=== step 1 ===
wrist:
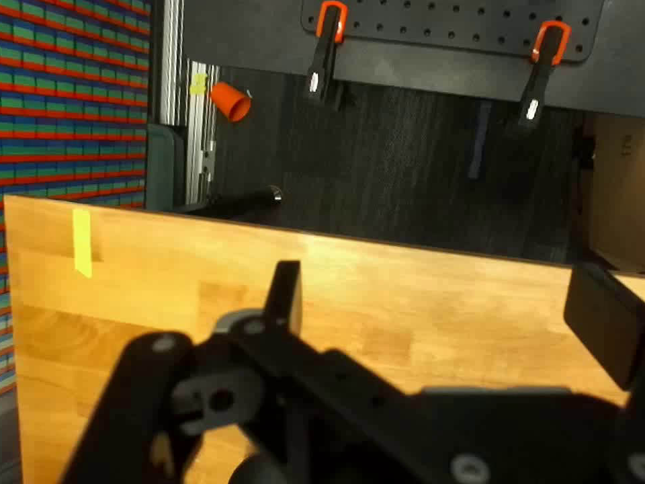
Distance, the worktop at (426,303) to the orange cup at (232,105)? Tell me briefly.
Close to 93.1 cm.
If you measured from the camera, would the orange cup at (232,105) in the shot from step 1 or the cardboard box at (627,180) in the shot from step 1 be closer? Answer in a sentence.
I'd say the cardboard box.
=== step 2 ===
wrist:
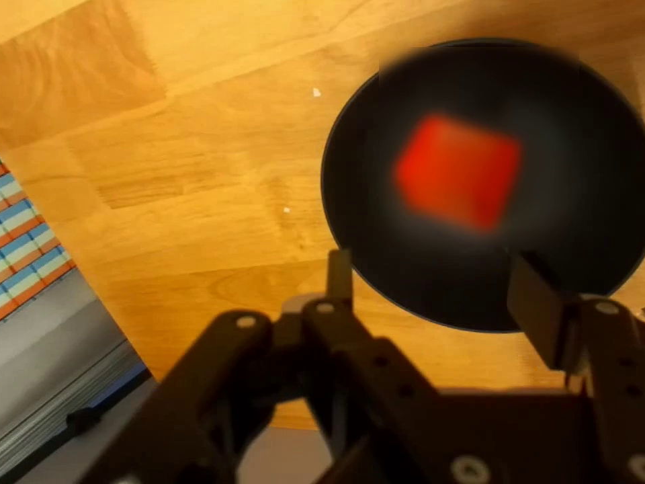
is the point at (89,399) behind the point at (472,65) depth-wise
yes
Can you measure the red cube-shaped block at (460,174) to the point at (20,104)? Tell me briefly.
40.5 cm or so.
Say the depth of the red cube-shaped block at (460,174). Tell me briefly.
Maybe 29.5 cm.
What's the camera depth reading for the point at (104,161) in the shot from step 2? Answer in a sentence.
It's 46.4 cm away.
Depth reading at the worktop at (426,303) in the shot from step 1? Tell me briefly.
Maybe 55.8 cm.
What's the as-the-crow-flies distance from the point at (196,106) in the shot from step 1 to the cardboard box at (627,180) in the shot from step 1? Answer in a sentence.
It comes to 105.6 cm.
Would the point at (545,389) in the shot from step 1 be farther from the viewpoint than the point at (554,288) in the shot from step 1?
no
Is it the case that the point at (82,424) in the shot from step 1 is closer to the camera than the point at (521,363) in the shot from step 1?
no
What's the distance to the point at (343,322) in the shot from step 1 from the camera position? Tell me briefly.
Looks like 59.1 cm.
